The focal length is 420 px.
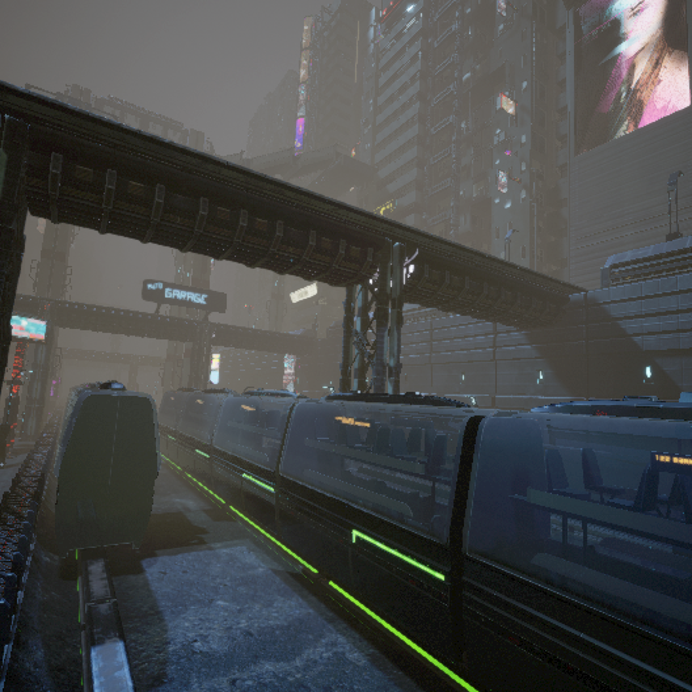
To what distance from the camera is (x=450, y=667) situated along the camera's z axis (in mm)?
9287

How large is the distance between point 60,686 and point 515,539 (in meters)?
9.53

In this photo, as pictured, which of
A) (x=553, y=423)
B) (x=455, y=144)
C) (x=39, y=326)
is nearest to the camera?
(x=553, y=423)

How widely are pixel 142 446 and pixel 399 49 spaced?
2594 inches

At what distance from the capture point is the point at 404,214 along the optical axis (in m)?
54.9

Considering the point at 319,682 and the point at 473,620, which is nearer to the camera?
the point at 473,620

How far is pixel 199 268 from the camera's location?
52764 mm

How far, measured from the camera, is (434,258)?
62.3 ft

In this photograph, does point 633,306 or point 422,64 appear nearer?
point 633,306

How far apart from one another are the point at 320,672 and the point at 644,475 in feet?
25.9

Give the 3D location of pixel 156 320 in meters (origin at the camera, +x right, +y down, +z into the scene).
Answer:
(-18.32, -2.46, 39.99)

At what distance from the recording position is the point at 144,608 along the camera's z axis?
1138 cm

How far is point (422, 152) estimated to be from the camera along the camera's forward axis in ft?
178

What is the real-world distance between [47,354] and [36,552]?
28.7 meters

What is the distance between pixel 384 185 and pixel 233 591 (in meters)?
56.1

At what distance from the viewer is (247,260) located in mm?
16276

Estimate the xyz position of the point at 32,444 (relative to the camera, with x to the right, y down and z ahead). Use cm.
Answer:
(-2520, 794, 3277)

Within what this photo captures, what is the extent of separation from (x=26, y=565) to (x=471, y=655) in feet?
37.7

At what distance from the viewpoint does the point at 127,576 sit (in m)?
13.3

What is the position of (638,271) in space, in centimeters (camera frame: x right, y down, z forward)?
(1539, -389, 2262)

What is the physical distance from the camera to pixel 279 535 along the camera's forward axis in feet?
49.5

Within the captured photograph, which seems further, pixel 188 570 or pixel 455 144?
pixel 455 144

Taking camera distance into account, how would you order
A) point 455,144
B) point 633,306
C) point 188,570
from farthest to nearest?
point 455,144 > point 633,306 > point 188,570
